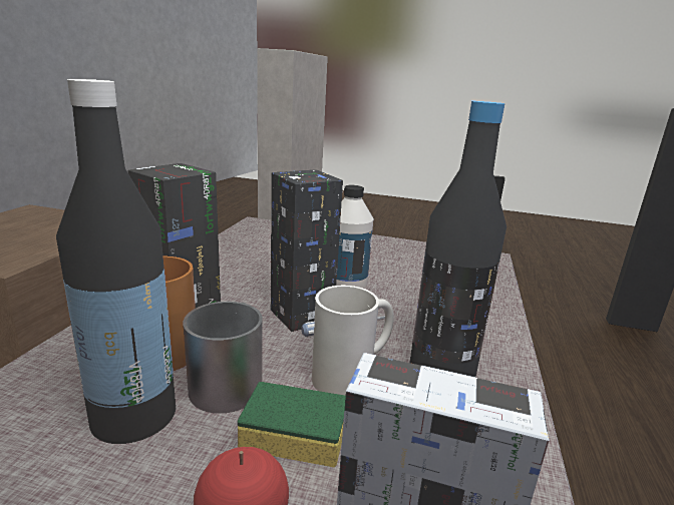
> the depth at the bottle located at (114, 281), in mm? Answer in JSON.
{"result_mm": 351}
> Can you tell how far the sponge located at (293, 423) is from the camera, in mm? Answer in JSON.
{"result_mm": 395}
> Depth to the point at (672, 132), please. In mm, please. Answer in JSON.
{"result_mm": 2167}
